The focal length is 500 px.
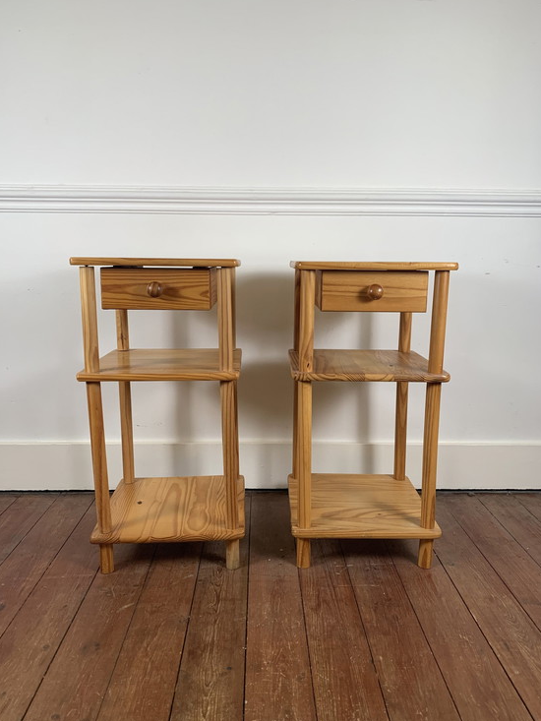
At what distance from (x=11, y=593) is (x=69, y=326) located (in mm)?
849

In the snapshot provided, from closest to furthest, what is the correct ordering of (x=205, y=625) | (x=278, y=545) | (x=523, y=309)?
(x=205, y=625)
(x=278, y=545)
(x=523, y=309)

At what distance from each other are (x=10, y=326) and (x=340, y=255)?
1.16 m

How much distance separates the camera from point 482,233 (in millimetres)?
1709

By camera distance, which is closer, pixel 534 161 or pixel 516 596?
pixel 516 596

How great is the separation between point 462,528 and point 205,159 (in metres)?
1.44

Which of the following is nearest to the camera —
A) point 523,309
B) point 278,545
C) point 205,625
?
point 205,625

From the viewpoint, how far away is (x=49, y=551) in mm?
1449

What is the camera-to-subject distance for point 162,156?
5.39 feet

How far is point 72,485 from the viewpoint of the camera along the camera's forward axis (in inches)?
71.2

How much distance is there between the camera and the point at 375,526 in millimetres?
1360

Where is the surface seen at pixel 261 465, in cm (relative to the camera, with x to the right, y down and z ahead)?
(-3, 38, 181)

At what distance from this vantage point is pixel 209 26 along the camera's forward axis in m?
1.59

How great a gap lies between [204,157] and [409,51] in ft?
2.43

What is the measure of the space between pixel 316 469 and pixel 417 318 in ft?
2.12

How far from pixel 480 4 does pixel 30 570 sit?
2.16m

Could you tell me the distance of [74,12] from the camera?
5.18 ft

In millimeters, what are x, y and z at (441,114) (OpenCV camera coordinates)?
(557, -803, 1646)

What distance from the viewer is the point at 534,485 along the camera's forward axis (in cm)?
183

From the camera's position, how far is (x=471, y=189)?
1675 millimetres

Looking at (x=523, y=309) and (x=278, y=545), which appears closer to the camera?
(x=278, y=545)

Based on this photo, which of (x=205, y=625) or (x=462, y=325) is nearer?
(x=205, y=625)

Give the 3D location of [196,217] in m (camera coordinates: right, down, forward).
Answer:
(-0.25, -0.47, 1.67)
